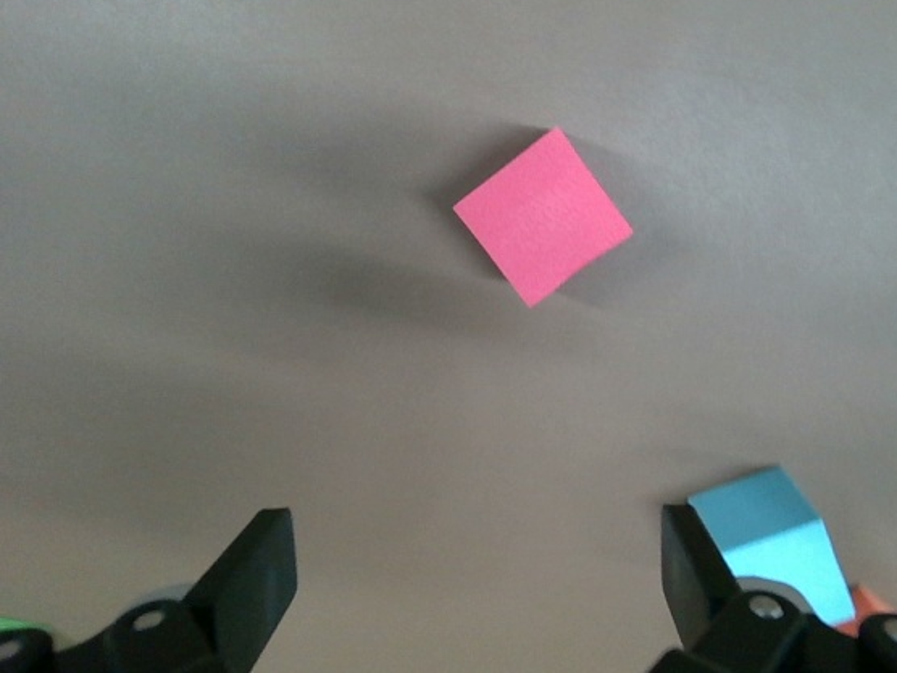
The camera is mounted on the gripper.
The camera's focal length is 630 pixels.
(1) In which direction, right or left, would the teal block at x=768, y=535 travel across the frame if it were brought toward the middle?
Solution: Left
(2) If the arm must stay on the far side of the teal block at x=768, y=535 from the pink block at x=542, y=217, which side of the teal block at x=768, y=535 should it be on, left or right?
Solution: Right
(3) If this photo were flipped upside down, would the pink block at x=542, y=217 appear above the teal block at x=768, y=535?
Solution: No
